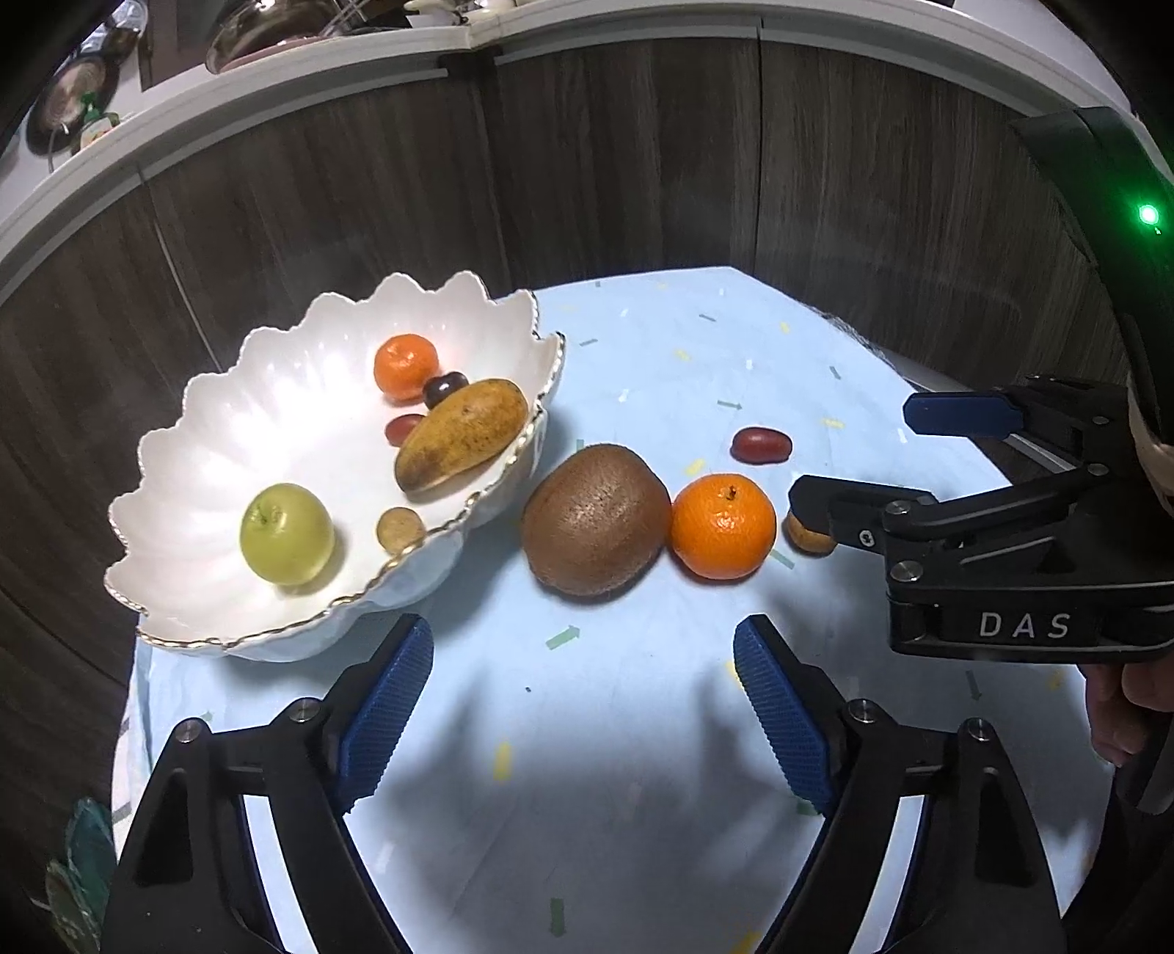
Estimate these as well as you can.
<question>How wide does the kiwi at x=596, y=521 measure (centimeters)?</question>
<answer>6.2 centimeters</answer>
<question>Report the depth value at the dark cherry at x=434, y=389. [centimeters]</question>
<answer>25.4 centimeters</answer>
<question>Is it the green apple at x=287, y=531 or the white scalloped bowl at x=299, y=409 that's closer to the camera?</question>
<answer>The green apple</answer>
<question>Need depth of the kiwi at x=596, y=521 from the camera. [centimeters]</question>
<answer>16.5 centimeters</answer>
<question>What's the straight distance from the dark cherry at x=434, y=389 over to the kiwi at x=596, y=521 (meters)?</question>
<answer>0.149 meters</answer>
